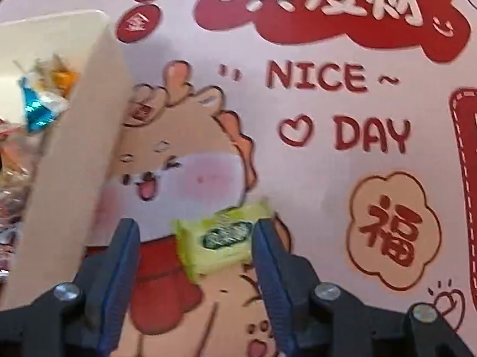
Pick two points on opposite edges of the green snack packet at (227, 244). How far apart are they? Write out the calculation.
Physical span: about 3.8 cm
Edge pixels: (220, 211), (232, 264)
Span in the image = sqrt((232 - 220)^2 + (264 - 211)^2) = 54 px
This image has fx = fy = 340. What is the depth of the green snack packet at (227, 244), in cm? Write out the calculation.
Distance from the camera = focal length * physical span / span in the image = 340 * 3.8 / 54 = 23.9 cm
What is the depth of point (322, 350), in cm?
6.5
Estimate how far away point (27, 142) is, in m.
0.283
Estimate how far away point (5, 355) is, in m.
0.062
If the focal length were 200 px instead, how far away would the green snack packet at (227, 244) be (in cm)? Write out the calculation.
Distance from the camera = focal length * physical span / span in the image = 200 * 3.8 / 54 = 14.1 cm
